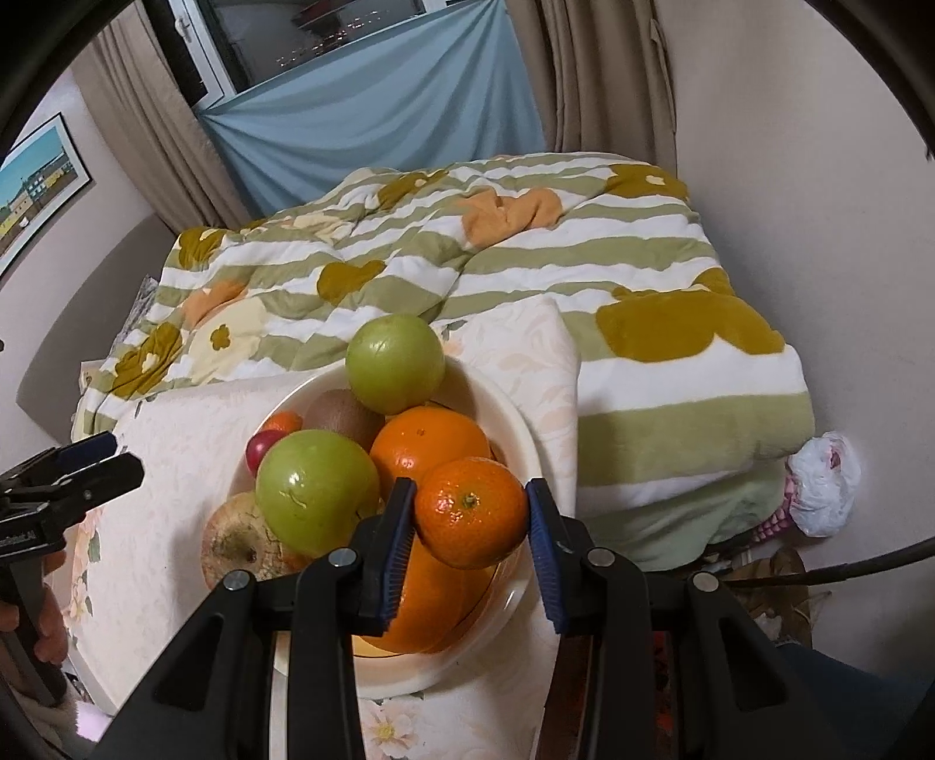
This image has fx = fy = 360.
So how far is the mandarin at x=472, y=510 from the blue sheet at x=349, y=109 (cm)? Leave out the unit.
Answer:
150.7
How far off is the mandarin at x=472, y=510 from whoever took this picture (cm)? Leave out the unit.
Answer:
10.4
Let's figure out how wide the mandarin at x=472, y=510 is. [cm] Leave out the unit.
Answer:
3.6
Range to the blue sheet (cm)? Leave out the unit.
Answer:
97.6
